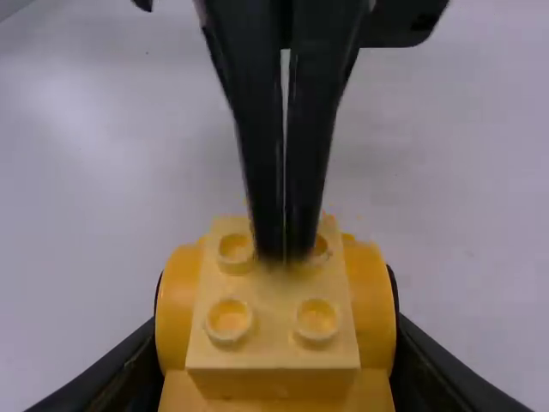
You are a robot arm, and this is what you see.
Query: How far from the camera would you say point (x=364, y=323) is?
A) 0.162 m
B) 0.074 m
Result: B
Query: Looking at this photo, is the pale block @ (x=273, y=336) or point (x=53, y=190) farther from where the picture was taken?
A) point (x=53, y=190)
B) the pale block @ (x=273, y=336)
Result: A
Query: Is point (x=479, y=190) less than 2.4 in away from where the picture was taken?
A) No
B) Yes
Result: A
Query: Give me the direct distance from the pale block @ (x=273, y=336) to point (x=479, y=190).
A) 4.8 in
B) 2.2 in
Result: A
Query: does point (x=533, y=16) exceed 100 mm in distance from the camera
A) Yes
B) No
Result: A
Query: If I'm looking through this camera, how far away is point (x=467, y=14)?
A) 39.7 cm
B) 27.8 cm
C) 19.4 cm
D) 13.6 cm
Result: B
